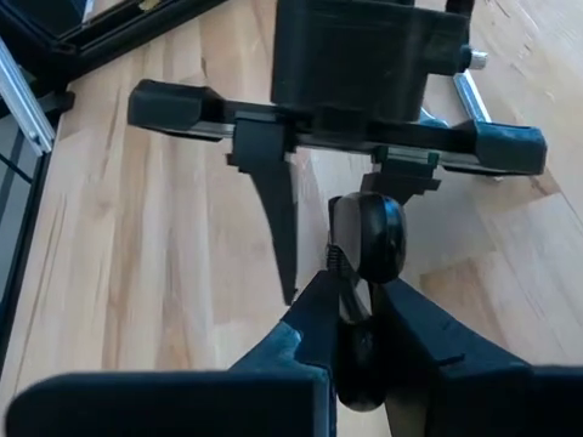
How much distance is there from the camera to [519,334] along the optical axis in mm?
180

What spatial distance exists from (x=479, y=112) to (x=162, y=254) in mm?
241

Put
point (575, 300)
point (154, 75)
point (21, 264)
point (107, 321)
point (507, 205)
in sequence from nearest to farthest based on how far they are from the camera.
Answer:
point (575, 300) → point (507, 205) → point (107, 321) → point (21, 264) → point (154, 75)

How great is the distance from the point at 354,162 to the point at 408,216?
5.7 centimetres

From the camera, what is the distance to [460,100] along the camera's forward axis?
252mm

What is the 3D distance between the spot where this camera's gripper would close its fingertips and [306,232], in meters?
0.148

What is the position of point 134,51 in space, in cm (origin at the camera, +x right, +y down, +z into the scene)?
(-17.9, -19.1, 46.1)

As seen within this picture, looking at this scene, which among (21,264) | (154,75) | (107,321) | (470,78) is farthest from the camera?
(154,75)

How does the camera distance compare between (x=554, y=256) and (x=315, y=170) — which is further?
(x=315, y=170)

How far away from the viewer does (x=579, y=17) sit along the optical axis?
0.243 meters

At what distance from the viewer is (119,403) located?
3.6cm

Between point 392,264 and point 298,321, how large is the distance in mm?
23

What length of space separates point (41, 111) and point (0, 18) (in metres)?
0.094

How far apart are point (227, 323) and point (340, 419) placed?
0.091m

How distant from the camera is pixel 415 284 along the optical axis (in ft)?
0.691

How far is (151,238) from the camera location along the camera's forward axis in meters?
0.311

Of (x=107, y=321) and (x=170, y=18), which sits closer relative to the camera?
(x=107, y=321)

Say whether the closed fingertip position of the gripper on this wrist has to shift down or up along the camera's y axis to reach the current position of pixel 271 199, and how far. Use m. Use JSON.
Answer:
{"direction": "up", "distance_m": 0.027}

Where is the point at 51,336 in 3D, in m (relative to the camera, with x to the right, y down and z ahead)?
(-0.181, 0.090, 0.307)

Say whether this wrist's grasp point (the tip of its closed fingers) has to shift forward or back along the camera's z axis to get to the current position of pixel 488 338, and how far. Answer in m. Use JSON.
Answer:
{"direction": "forward", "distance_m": 0.077}

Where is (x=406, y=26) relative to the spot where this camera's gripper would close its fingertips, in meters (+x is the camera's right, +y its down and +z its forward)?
(0.017, -0.077, 0.008)

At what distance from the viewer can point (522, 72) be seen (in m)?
0.242

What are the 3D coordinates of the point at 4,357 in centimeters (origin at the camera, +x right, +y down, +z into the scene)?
(-22.3, 10.8, 31.8)

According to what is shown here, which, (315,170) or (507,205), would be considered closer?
(507,205)

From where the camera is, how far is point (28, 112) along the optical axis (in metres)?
0.429

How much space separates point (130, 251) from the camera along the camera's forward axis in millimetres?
314

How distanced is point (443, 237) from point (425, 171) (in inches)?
2.39
